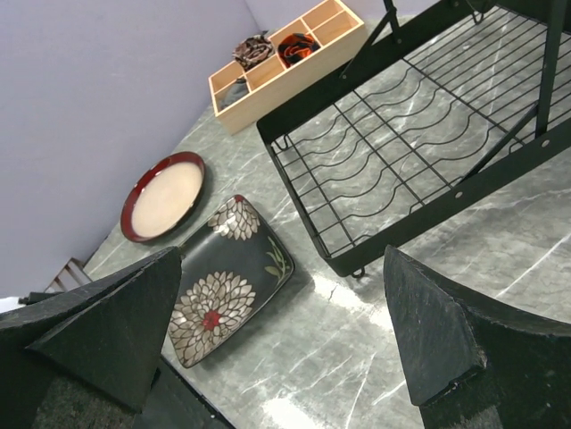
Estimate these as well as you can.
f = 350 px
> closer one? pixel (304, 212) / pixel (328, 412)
Pixel (328, 412).
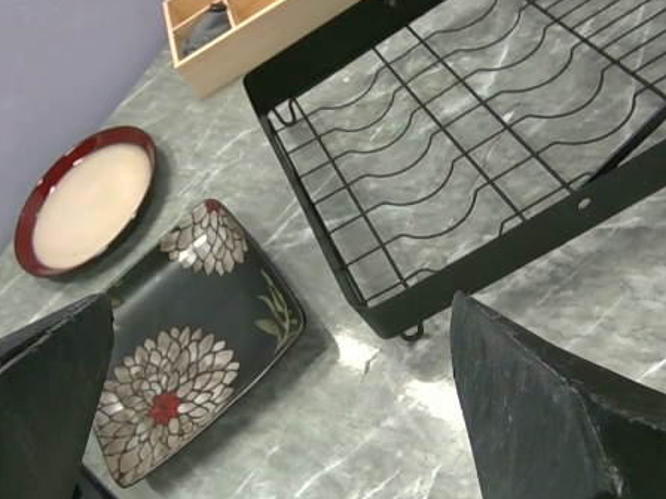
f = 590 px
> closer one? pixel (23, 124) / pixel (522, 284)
Pixel (522, 284).
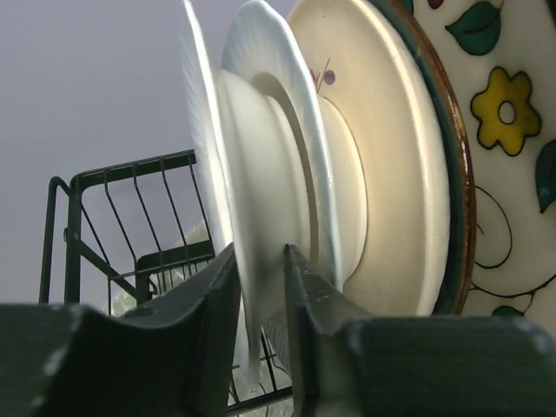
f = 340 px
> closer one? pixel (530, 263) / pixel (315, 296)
Pixel (315, 296).
